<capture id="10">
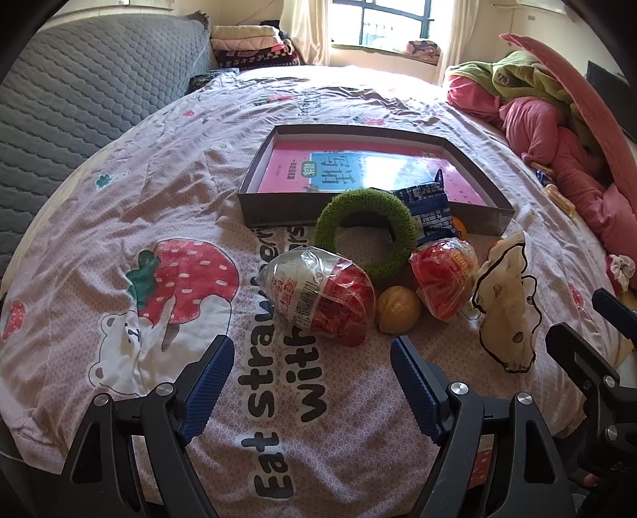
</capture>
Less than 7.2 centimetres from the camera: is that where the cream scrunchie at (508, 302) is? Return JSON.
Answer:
{"estimate": false}
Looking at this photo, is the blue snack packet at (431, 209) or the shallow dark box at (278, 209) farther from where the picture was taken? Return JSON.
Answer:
{"estimate": "shallow dark box"}
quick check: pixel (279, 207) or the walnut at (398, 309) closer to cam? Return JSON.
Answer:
{"estimate": "walnut at (398, 309)"}
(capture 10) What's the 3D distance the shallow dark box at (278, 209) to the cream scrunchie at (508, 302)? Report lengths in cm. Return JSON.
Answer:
{"estimate_cm": 20.3}
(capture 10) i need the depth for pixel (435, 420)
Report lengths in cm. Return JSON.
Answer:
{"estimate_cm": 6.2}
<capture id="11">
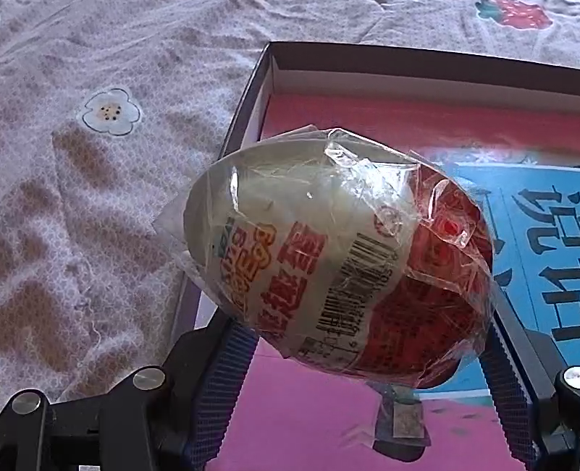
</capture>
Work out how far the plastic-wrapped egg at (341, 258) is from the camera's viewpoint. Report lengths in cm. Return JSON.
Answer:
{"estimate_cm": 7.9}
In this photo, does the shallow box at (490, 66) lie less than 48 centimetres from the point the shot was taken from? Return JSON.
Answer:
{"estimate": true}
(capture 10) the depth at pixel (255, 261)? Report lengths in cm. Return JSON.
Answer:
{"estimate_cm": 19.6}
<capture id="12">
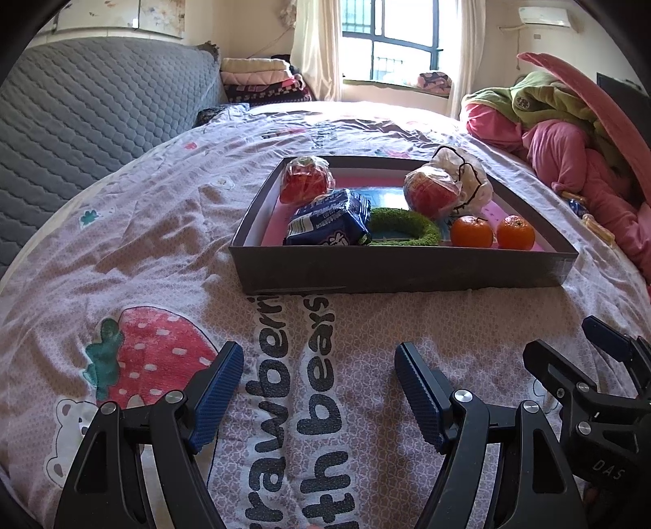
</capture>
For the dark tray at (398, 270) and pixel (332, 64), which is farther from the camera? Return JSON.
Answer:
{"estimate": "pixel (332, 64)"}
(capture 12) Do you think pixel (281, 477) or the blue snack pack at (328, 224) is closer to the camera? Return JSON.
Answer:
{"estimate": "pixel (281, 477)"}
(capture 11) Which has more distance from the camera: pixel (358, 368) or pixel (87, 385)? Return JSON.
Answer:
{"estimate": "pixel (87, 385)"}
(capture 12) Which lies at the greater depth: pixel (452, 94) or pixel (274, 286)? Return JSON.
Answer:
{"estimate": "pixel (452, 94)"}
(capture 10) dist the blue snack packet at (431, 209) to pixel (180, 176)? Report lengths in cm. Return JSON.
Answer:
{"estimate_cm": 30.4}
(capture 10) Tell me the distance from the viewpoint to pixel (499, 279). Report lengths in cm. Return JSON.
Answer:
{"estimate_cm": 12.7}
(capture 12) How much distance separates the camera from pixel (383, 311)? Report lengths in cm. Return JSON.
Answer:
{"estimate_cm": 14.8}
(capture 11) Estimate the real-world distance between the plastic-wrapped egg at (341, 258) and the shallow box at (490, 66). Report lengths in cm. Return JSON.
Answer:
{"estimate_cm": 20.1}
